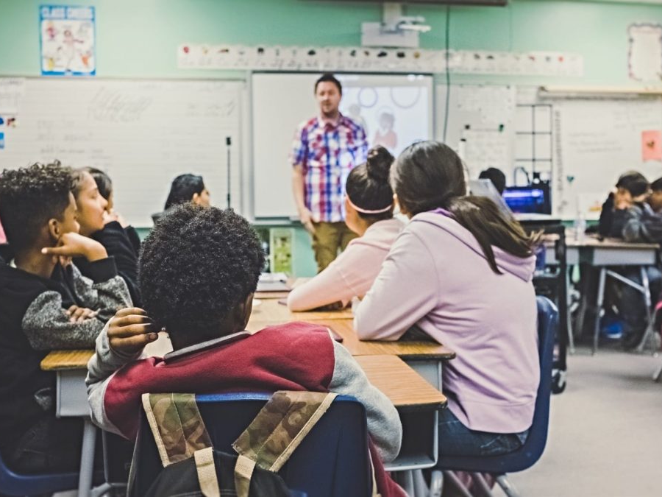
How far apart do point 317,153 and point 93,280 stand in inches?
135

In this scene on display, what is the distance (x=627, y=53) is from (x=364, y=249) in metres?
5.13

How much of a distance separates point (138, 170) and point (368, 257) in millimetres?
3832

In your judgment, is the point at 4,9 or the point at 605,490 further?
the point at 4,9

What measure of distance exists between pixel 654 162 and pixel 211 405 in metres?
6.48

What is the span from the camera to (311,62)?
6078 mm

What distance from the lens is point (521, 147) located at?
6.50 meters

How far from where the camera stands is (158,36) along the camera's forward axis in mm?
5922

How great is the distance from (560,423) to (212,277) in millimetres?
3035

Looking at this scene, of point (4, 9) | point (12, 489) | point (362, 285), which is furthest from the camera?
point (4, 9)

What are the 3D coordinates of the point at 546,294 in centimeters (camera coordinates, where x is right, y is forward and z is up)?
(123, 448, -26)

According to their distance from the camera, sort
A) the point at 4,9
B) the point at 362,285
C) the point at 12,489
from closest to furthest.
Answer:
the point at 12,489 → the point at 362,285 → the point at 4,9

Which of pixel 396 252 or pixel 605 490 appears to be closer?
pixel 396 252

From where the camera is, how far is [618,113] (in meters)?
6.64

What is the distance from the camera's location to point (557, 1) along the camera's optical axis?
654cm

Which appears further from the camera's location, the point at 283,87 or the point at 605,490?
the point at 283,87

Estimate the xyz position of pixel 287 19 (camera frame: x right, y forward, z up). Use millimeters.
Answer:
(-338, 6069, 1765)

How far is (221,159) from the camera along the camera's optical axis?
5.99 metres

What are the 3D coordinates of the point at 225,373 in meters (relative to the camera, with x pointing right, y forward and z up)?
(-0.15, 1.09, -0.17)

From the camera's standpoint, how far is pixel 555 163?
259 inches

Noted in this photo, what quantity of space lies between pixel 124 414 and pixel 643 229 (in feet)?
15.8

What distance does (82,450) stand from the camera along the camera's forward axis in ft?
6.18

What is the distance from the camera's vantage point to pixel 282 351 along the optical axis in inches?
43.7
